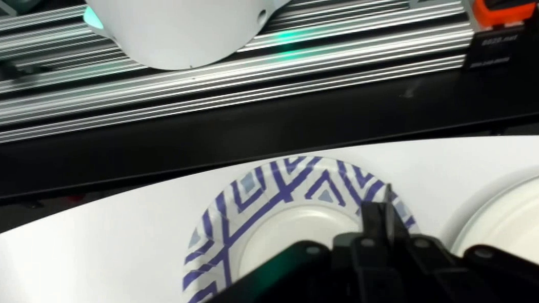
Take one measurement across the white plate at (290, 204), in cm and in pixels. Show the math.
True size ~ 12.8 cm
Edge pixels: (186, 256), (368, 172)
Apparent size = sqrt((368 - 186)**2 + (256 - 172)**2) = 200 px
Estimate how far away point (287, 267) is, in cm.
11.2
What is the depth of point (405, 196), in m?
0.276
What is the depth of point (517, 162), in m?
0.276
